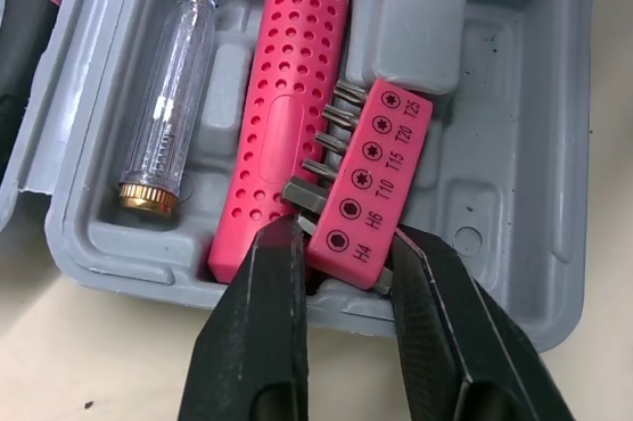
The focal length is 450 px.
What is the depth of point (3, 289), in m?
0.126
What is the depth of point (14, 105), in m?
0.110
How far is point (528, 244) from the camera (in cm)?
11.3
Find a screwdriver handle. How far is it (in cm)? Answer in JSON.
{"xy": [296, 63], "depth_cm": 11.3}
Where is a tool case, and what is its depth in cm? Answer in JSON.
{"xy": [478, 25], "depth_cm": 12.7}
